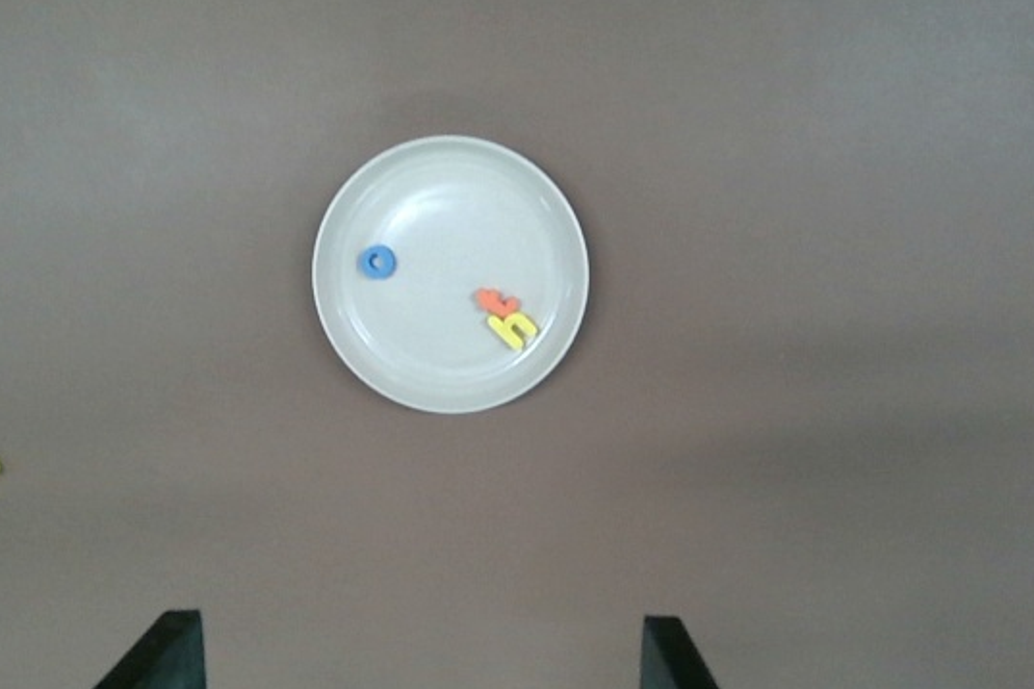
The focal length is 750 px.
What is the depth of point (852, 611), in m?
0.597
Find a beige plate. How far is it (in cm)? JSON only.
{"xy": [438, 206], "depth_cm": 54.3}
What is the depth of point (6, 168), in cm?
55.5
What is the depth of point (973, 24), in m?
0.506
